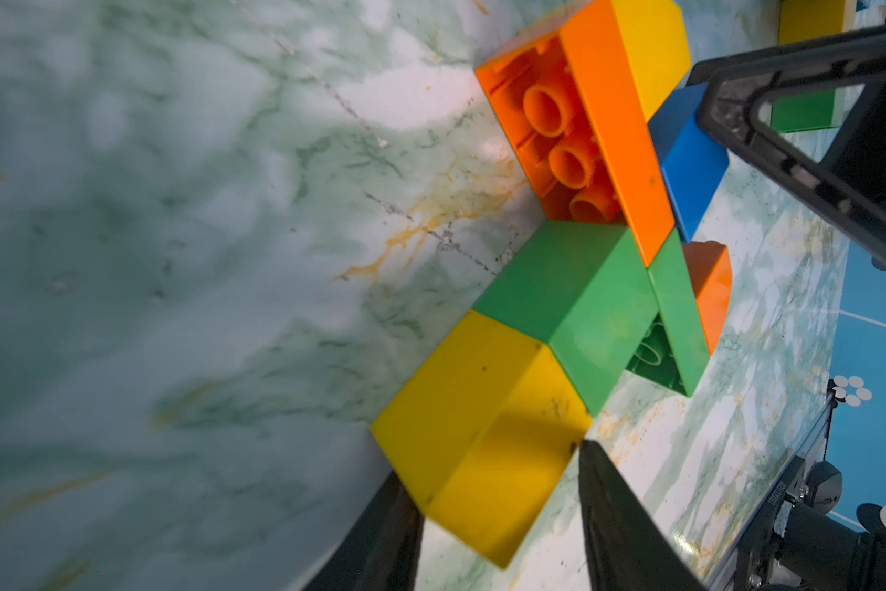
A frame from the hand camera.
To aim the TCP right at the orange oblong brick seen at (610, 128), is that up or down in the image?
up
What planar move lines the claw up with the yellow end brick seen at (468, 428), no forward motion, in centimetres?
left 0.6 centimetres / up 2.3 centimetres
Quick check: fingertips to the orange oblong brick seen at (610, 128), along the approach axis, how far, in centimetres?
2.8 centimetres
What lateral correction lines the TCP up with the orange oblong brick seen at (610, 128), in centimetres?
right 2.8 centimetres
